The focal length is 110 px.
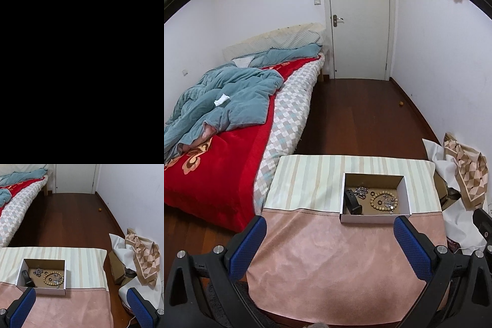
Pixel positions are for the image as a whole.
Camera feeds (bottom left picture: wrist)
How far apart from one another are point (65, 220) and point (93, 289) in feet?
4.031

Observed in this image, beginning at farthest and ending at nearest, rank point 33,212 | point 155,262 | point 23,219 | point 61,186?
point 61,186 > point 33,212 > point 23,219 > point 155,262

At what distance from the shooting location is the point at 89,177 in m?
1.994

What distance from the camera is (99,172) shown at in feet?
6.328

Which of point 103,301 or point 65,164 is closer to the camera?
point 103,301

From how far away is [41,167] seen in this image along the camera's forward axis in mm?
1554

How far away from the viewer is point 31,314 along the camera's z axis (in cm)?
31.6

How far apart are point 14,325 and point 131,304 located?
10.9cm

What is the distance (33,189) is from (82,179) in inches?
51.37

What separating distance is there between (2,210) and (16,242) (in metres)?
0.520

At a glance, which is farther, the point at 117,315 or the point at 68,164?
the point at 68,164

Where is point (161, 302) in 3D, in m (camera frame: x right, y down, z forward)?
(0.617, 0.411, 0.597)

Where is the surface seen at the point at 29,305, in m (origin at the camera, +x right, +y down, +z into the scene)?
(-0.051, 0.056, 0.085)

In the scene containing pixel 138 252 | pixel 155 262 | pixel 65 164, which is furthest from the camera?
pixel 65 164

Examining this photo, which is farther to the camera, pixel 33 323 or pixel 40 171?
pixel 40 171

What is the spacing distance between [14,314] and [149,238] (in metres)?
1.005

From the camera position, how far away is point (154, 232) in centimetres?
75.7

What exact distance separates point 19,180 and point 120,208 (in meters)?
1.644

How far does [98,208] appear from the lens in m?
1.836

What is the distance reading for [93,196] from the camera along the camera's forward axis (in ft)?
7.293

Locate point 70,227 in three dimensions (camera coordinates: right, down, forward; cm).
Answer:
(-14.3, -23.4, 138.5)

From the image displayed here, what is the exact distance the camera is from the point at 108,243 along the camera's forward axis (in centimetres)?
126.7

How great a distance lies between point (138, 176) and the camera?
2.737 feet
